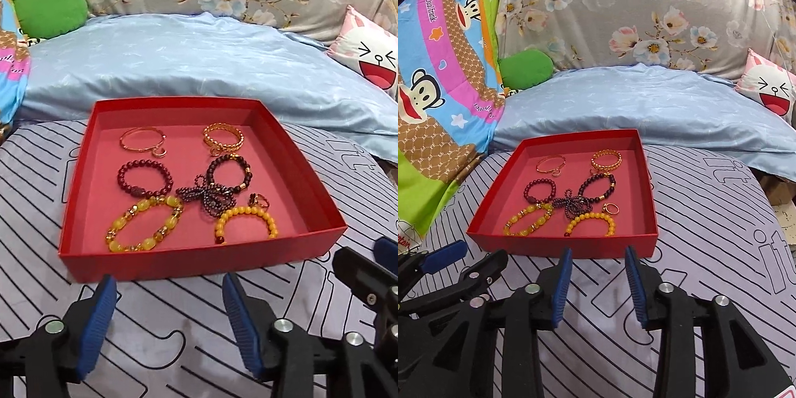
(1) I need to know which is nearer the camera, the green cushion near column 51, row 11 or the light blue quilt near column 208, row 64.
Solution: The light blue quilt.
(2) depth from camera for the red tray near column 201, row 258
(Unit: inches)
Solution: 7.2 in.
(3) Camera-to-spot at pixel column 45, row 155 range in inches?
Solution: 11.7 in.
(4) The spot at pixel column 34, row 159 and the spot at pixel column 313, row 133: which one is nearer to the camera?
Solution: The spot at pixel column 34, row 159.
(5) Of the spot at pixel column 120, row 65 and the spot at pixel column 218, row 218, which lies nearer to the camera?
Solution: The spot at pixel column 218, row 218.
